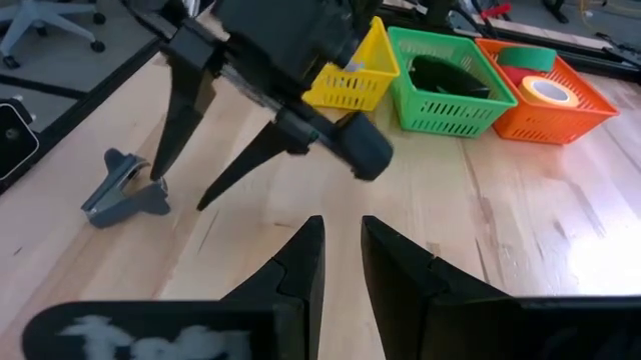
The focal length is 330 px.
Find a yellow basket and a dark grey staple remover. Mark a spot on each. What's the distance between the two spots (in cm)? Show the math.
Yellow basket: pixel (346, 90), depth ≈ 34.0 cm
Dark grey staple remover: pixel (110, 206), depth ≈ 22.0 cm
Offset across the image ≈ 20.2 cm
Depth offset = 34.0 - 22.0 = 12.0 cm
Distance = √(offset across the image² + depth offset²) = √(20.2² + 12.0²) = 23.5 cm
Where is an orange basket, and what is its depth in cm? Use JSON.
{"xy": [551, 124], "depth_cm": 34.5}
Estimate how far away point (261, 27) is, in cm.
16.4
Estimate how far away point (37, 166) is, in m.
0.251
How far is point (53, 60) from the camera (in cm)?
173.6
